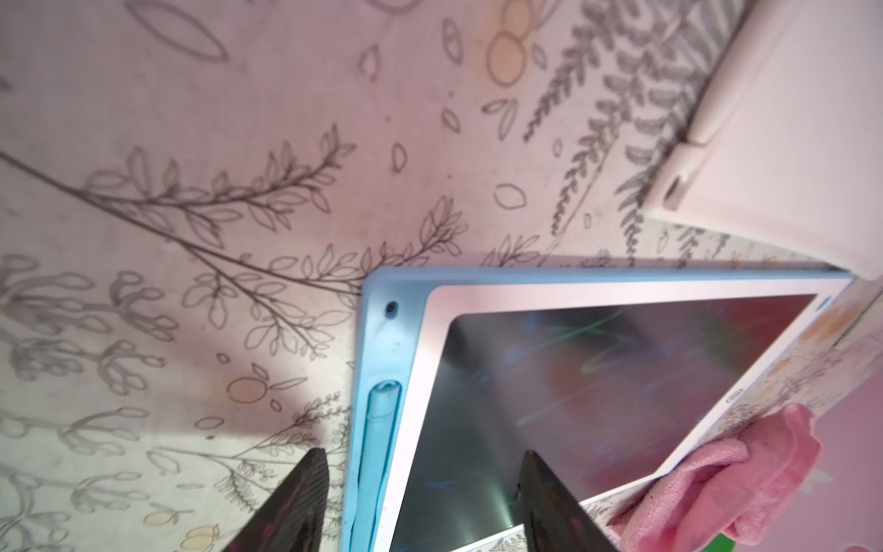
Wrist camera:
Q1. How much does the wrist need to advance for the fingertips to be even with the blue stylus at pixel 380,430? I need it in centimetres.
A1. 0.8 cm

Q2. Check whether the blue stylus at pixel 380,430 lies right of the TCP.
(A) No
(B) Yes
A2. A

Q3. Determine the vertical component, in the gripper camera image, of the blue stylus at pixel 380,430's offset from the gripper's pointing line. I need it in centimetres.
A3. 0.3 cm up

